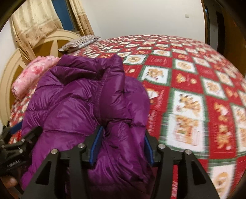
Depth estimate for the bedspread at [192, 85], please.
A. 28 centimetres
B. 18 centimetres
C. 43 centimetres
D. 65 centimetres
B
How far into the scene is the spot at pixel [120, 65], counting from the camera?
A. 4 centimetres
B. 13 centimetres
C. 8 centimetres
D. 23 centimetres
B
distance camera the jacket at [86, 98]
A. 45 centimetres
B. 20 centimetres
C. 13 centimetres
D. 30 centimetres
C
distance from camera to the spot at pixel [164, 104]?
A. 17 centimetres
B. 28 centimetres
A
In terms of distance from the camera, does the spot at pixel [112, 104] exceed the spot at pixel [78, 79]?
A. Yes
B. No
B
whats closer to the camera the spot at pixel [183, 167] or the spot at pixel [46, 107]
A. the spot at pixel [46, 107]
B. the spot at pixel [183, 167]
B
